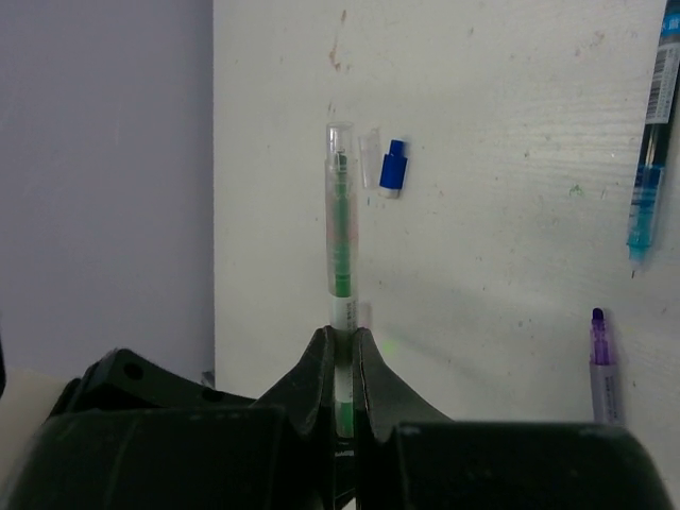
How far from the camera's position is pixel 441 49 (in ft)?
0.84

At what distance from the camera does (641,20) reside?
0.566 feet

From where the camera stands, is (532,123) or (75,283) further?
(75,283)

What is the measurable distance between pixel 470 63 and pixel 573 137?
8.0 cm

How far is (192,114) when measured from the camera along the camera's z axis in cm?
60.4

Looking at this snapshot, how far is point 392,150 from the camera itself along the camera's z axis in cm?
28.9

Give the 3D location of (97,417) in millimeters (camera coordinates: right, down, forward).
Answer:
(-22, 14, 37)

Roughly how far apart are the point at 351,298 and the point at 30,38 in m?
0.57

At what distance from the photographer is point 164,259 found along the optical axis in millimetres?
631

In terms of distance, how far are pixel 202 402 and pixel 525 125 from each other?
206 millimetres

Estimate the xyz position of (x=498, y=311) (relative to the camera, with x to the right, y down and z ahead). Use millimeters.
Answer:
(87, 29, 241)

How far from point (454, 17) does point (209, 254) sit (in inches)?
20.75

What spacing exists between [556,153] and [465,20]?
10.0 centimetres

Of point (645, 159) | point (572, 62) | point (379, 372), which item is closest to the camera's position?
point (379, 372)

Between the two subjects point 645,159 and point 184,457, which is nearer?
point 184,457

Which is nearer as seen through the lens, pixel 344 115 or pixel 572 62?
pixel 572 62

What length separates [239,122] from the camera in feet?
1.69

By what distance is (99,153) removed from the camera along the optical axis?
1.801 feet

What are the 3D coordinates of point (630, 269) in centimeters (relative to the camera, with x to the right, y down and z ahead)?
(12.5, 0.3, 18.4)

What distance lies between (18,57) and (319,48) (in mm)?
378

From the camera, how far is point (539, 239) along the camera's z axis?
0.22m

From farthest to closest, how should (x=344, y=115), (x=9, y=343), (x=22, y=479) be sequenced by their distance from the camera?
(x=9, y=343) → (x=344, y=115) → (x=22, y=479)

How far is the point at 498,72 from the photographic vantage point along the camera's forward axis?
22.7 cm
